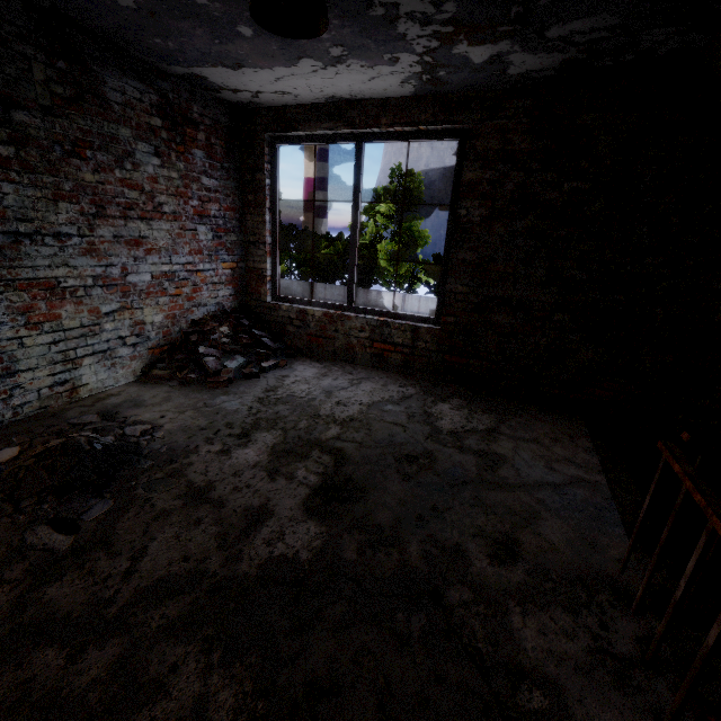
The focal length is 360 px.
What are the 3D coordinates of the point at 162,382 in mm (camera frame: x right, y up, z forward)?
(-2222, -247, 4051)

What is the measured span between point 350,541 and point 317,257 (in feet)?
74.8

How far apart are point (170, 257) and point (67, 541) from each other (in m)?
3.20

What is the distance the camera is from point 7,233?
2.85 m

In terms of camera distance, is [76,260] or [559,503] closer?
[559,503]

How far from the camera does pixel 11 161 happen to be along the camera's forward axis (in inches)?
110

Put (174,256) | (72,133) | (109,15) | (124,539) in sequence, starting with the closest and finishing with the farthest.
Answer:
1. (124,539)
2. (109,15)
3. (72,133)
4. (174,256)

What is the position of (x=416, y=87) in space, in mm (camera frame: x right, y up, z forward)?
(575, 2815, 3715)

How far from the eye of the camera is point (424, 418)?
12.1 feet

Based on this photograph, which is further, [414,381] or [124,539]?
[414,381]

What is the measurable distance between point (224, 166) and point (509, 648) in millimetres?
5487

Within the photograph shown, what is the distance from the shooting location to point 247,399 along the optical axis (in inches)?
150

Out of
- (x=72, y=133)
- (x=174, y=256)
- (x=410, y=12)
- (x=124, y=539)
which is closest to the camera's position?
(x=124, y=539)

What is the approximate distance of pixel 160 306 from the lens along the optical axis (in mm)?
4215

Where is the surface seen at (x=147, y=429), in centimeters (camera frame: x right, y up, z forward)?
(-184, -60, 311)

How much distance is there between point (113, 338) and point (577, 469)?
4.60 m

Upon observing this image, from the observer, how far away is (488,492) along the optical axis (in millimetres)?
2627

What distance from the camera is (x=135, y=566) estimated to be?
6.15 ft

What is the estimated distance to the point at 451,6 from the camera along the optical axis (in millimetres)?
2418

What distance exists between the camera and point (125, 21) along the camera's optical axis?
114 inches

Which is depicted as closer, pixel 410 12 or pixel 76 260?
pixel 410 12

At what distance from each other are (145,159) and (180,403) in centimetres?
256

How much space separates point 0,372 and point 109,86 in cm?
272
